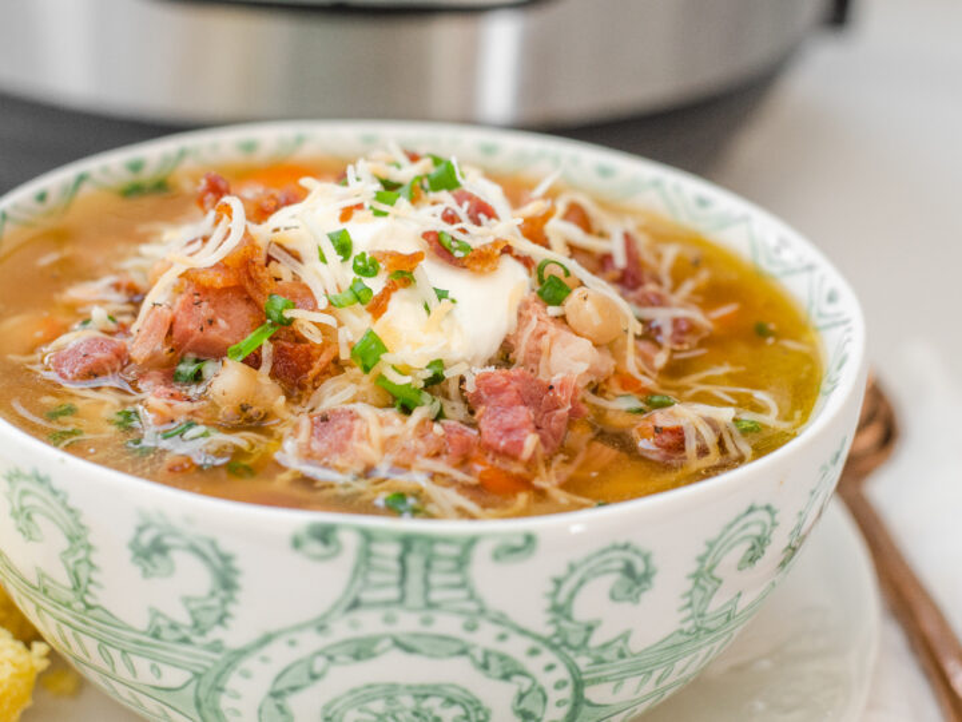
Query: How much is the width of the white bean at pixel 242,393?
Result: 0.009 meters.
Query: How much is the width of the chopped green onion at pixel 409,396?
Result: 0.004 meters.
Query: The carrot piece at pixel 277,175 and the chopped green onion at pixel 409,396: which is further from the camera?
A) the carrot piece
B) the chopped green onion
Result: A)
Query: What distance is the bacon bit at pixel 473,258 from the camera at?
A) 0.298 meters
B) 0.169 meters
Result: A)
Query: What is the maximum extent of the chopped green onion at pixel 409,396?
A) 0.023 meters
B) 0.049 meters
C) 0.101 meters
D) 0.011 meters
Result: D)
